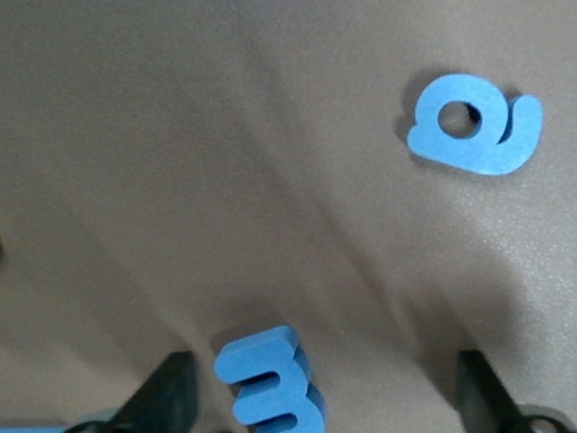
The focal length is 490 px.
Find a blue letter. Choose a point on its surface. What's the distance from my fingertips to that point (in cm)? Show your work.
Where the fingertips would meet: at (328, 358), depth ≈ 16.4 cm
Blue letter: at (270, 393), depth ≈ 13.8 cm
Forward = object depth - fingertip depth = 13.8 - 16.4 = -2.6 cm
Right of the fingertips ≈ -1.5 cm
Down from the fingertips ≈ 0.1 cm
Straight-line distance = sqrt(forward^2 + right^2 + down^2) = sqrt((-2.6)^2 + (-1.5)^2 + 0.1^2) = 3.0 cm
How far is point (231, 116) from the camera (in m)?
0.134
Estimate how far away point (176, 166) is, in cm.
13.6
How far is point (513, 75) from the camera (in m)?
0.131
